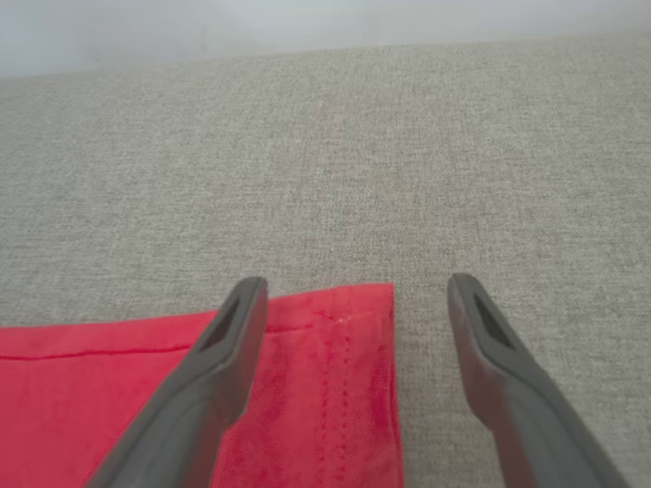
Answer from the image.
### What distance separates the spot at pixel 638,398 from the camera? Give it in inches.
about 4.0 in

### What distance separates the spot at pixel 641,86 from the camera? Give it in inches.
about 7.1 in

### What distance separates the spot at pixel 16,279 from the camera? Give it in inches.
about 6.6 in

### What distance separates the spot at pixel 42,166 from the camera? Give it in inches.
about 8.4 in

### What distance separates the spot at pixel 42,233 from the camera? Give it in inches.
about 7.1 in

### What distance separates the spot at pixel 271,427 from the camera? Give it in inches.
about 4.6 in

